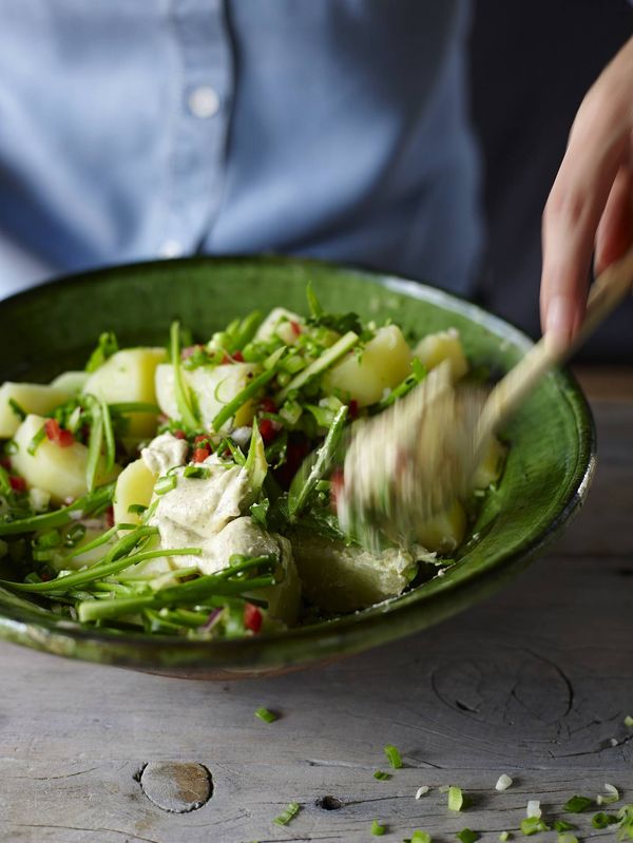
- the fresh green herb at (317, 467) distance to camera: 54.9 cm
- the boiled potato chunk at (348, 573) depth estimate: 54.4 cm
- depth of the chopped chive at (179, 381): 59.9 cm
